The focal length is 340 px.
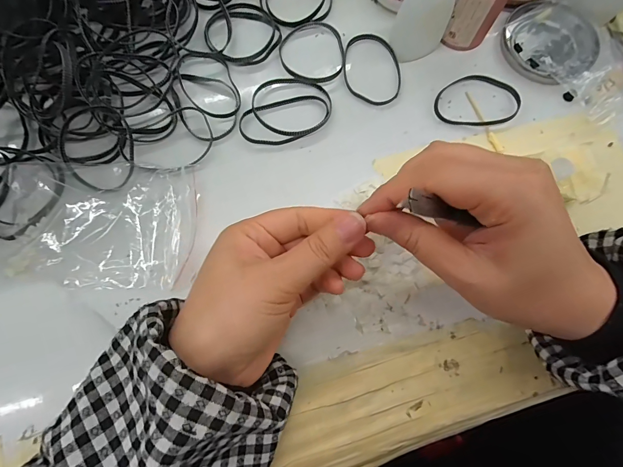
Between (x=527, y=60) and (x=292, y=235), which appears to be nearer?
(x=292, y=235)

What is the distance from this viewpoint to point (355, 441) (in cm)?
21.6

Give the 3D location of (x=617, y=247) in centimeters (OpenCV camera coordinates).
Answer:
(17.2, 0.8, 19.0)

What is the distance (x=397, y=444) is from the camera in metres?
0.219

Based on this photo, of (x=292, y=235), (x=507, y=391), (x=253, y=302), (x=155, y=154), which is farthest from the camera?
(x=155, y=154)

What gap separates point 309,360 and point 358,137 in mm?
176

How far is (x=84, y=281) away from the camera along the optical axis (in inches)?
8.93

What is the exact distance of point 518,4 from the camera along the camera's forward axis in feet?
0.998

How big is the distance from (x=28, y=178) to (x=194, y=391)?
0.220 meters

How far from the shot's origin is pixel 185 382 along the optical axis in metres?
0.138

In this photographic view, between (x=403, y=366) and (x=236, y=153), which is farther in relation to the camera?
(x=236, y=153)

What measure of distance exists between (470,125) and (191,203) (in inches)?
9.10

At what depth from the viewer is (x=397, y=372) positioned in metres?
0.232

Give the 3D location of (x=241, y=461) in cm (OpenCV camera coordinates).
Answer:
(-3.9, 12.6, 18.6)

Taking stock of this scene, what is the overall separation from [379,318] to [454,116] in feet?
0.582

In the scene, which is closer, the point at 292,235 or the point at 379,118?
the point at 292,235

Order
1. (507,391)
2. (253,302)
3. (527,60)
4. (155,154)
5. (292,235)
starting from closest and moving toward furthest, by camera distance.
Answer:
(253,302)
(292,235)
(507,391)
(155,154)
(527,60)

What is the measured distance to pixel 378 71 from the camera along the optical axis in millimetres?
290

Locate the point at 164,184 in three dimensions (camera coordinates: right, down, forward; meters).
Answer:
(-0.108, -0.036, 0.247)

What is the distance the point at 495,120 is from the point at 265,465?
0.299m

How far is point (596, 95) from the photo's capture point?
0.274 meters

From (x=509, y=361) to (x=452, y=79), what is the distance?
0.743 feet

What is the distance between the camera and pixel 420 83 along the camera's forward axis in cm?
28.8
